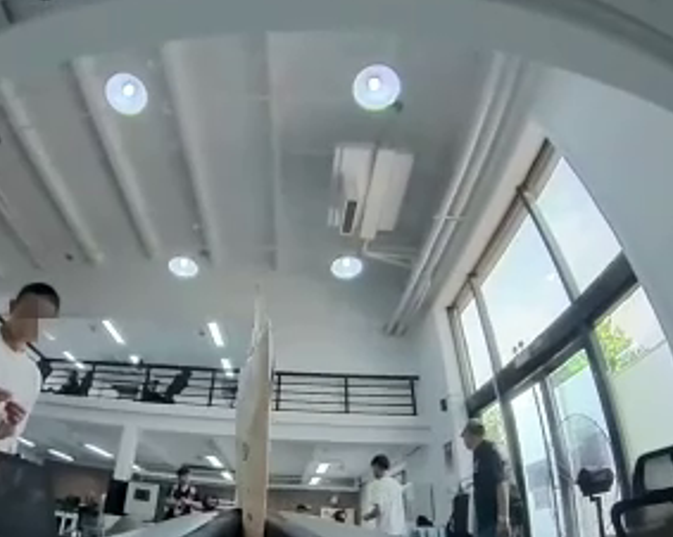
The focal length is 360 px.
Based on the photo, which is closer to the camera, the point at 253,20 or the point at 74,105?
the point at 253,20

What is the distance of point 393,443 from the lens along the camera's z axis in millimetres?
5372

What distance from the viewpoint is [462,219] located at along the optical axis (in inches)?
192.95

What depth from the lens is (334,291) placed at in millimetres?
7085

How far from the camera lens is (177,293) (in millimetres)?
6676

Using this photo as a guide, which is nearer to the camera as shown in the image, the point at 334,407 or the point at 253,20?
the point at 253,20

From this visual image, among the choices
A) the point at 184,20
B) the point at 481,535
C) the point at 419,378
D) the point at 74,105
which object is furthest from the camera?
the point at 419,378

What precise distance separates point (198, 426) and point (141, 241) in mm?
3873

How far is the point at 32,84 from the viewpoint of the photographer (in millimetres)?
3944

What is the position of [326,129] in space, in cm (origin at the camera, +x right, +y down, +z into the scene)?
(-9.1, -196.3, 509.8)

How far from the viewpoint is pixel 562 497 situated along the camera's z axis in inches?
113.36

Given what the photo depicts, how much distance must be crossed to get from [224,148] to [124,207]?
7.605ft

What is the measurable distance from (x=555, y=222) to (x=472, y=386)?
8.145 ft

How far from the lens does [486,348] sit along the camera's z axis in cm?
466.1

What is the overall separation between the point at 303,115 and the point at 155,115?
218.6cm

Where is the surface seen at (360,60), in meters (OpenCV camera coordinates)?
(0.365, -2.576, 4.370)

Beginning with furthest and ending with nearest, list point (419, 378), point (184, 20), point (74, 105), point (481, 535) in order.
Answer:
point (419, 378) > point (74, 105) > point (481, 535) > point (184, 20)

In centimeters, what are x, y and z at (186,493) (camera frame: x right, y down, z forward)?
(-192.3, 298.9, 388.6)

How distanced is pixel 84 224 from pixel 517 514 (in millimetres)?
8224

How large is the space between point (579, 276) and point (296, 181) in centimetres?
407.3

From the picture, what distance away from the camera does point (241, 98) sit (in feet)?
15.849

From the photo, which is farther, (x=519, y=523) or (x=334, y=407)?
(x=334, y=407)

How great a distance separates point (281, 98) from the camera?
15.527ft
